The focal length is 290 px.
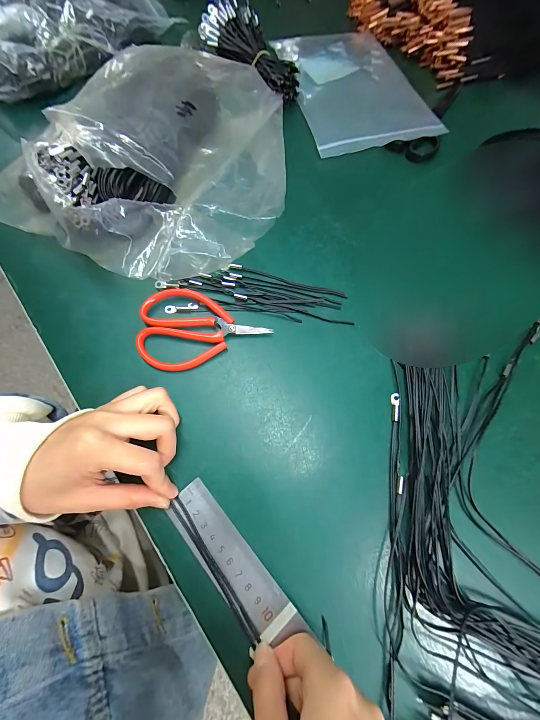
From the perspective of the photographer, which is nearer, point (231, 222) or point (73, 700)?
point (73, 700)

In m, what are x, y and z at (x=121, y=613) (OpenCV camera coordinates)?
(-0.117, 0.200, 0.228)

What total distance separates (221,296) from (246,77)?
0.856ft

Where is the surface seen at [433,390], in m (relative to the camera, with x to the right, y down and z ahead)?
(0.135, 0.026, 0.239)

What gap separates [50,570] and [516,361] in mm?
403

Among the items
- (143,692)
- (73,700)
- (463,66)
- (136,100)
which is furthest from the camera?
(463,66)

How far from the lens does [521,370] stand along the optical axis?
250 mm

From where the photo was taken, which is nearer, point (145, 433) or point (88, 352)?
point (145, 433)

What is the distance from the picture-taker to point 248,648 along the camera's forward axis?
0.186m

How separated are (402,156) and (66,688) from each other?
53.6 centimetres

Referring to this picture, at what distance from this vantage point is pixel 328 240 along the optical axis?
30.5 centimetres

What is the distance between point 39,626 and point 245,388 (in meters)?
0.195

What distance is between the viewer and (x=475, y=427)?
23.5cm

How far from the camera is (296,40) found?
392 mm

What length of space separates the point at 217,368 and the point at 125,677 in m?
0.222

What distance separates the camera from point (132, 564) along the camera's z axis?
302mm

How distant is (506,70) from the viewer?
39.1 centimetres

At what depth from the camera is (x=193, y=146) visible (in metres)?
0.275

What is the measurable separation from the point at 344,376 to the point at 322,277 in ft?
0.336

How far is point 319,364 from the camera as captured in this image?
257 mm

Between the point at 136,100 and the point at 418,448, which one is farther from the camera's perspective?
the point at 136,100

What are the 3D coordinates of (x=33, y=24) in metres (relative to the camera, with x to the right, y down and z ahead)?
(-0.293, -0.417, 0.359)

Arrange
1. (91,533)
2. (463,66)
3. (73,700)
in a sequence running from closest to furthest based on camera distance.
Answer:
(73,700)
(91,533)
(463,66)
